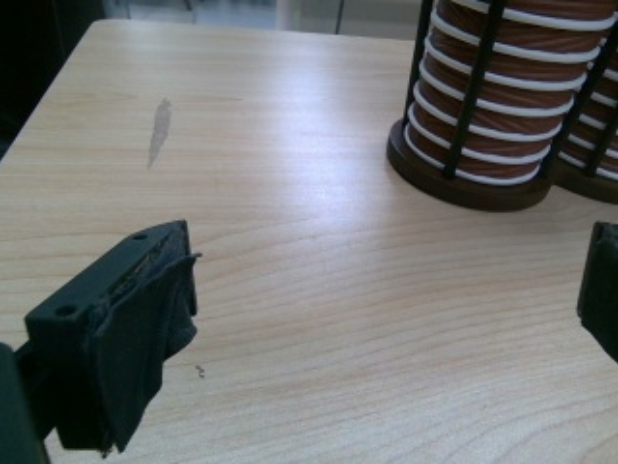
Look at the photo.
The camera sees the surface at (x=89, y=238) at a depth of 190 millimetres.
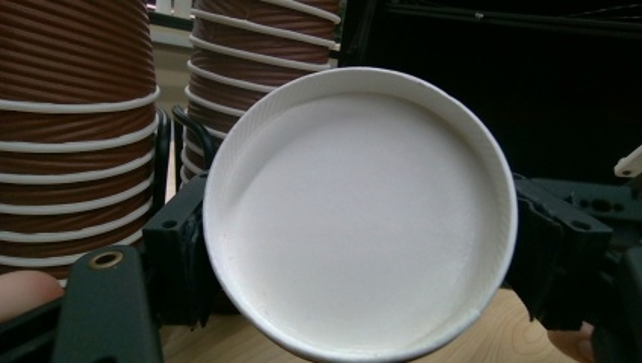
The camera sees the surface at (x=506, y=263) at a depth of 75 millimetres.
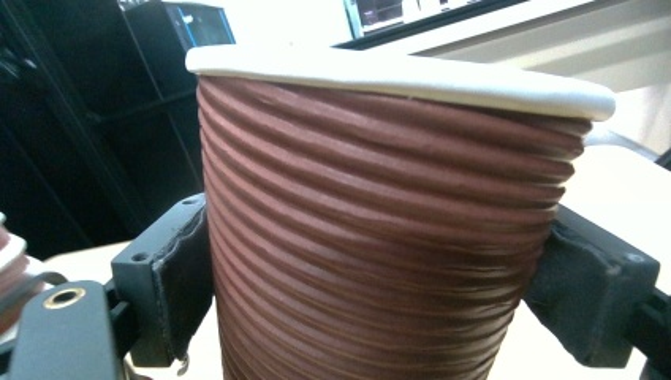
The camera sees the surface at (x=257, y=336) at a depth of 65 millimetres.
